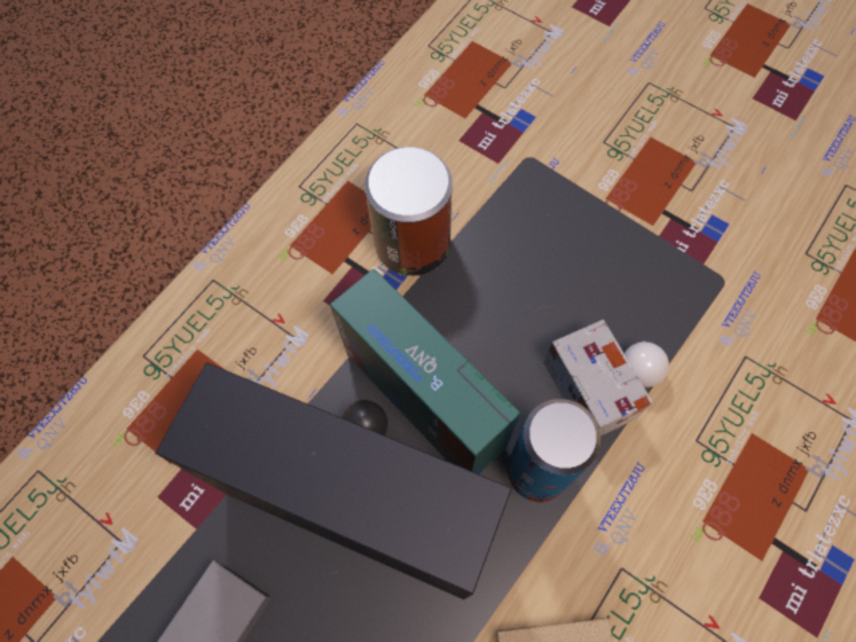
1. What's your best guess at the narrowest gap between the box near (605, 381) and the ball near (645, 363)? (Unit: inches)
Around 0.2 inches.
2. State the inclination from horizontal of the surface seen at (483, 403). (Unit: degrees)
Around 0 degrees.
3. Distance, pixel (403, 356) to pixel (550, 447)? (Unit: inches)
Around 4.9 inches.
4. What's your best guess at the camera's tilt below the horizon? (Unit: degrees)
Around 68 degrees.
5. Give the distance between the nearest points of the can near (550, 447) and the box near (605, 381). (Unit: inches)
Around 1.0 inches.
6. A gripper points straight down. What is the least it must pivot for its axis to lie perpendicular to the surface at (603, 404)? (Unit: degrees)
Around 0 degrees.
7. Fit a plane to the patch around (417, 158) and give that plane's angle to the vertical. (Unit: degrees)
Around 90 degrees.
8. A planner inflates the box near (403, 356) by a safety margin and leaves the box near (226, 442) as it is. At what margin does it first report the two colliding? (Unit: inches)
Around 0.8 inches.
